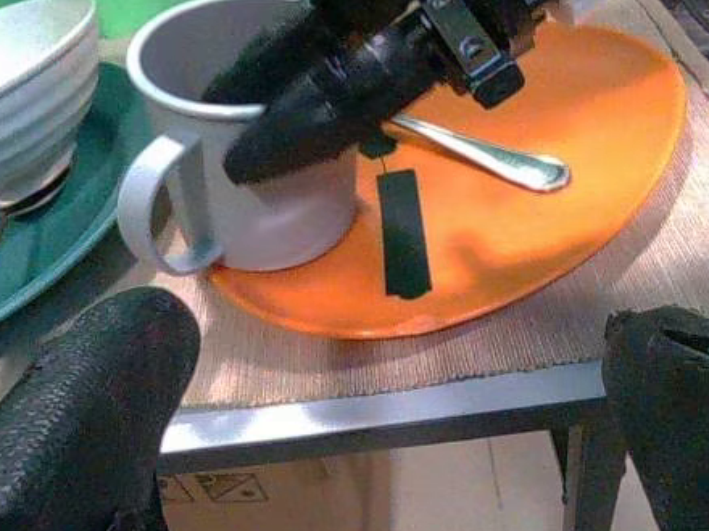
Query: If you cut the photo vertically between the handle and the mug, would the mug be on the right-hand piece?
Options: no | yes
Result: yes
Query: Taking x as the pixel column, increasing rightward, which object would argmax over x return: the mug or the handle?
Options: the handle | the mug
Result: the mug
